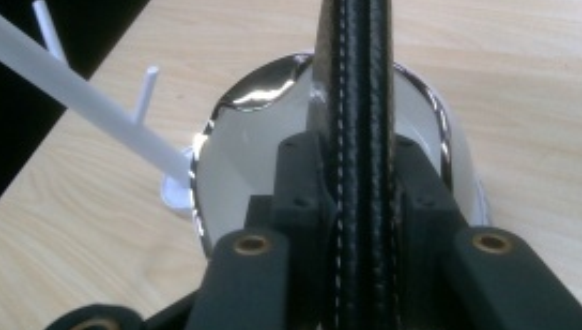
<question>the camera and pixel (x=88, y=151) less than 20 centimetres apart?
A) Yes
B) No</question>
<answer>B</answer>
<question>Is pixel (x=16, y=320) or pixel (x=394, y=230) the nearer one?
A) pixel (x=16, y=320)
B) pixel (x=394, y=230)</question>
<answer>B</answer>
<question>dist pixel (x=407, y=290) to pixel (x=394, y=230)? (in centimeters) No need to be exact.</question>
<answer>1 centimetre</answer>
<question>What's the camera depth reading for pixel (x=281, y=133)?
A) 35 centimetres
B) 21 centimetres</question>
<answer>B</answer>
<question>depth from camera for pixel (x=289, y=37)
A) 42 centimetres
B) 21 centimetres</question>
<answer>A</answer>
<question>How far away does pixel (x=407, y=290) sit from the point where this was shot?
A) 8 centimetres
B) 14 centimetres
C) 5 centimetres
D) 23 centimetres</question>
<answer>A</answer>
